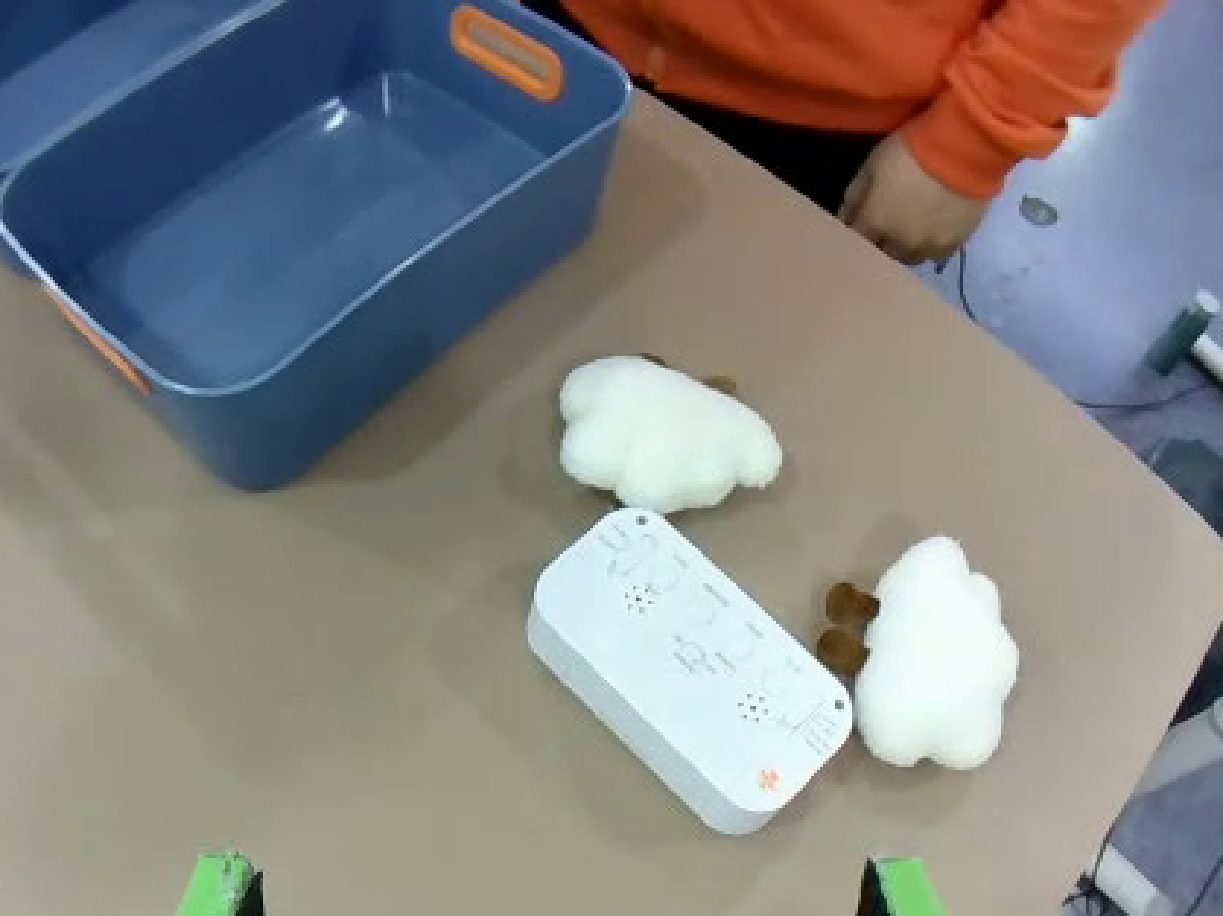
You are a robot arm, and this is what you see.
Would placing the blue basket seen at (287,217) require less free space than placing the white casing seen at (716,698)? no
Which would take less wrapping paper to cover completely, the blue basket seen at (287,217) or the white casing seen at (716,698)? the white casing
